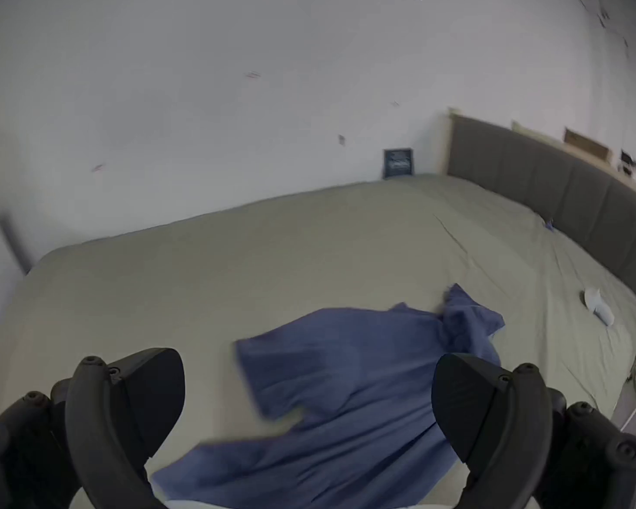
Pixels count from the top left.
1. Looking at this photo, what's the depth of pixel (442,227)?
70.8 cm
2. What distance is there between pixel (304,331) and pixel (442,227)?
55.2 cm
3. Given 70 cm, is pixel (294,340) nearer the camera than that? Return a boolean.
true
